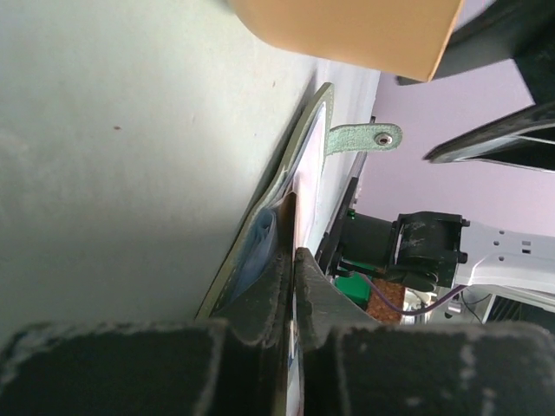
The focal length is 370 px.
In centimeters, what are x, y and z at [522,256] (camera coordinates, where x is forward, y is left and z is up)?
(38.0, -26.1, -5.2)

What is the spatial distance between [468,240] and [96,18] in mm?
434

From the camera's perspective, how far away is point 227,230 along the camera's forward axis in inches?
4.49

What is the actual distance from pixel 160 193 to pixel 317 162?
0.397 ft

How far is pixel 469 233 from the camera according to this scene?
0.411 m

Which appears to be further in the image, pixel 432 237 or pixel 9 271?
pixel 432 237

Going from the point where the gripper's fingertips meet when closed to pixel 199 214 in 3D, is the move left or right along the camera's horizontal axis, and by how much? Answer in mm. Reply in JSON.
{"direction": "left", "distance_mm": 25}

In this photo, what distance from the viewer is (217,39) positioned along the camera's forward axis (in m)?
0.078

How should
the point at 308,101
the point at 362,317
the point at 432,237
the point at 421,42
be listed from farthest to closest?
the point at 432,237 → the point at 308,101 → the point at 362,317 → the point at 421,42

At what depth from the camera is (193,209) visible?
0.088 metres

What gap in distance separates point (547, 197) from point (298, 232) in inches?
27.47

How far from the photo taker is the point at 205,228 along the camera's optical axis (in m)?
0.098

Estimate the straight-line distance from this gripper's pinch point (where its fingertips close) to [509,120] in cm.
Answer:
10.9

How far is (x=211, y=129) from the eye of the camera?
86 mm

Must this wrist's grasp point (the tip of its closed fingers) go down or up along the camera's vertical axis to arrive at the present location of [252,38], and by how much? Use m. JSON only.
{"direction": "up", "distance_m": 0.061}

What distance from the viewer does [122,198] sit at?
6.3 centimetres

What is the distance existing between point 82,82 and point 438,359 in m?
0.052

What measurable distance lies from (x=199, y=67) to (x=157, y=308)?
0.171 ft

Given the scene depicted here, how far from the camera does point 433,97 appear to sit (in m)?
0.649

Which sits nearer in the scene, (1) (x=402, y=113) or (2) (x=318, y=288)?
(2) (x=318, y=288)

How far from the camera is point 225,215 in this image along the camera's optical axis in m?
0.109

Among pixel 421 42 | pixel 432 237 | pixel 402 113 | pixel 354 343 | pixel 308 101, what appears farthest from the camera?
pixel 402 113

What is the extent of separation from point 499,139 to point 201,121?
138 millimetres

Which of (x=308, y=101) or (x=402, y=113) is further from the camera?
(x=402, y=113)

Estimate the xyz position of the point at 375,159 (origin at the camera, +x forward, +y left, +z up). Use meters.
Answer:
(0.748, -0.201, 0.100)

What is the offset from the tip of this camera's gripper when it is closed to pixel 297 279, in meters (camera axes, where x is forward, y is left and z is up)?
(-0.041, 0.001, -0.002)

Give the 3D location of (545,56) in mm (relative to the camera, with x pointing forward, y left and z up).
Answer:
(186, -140, 79)
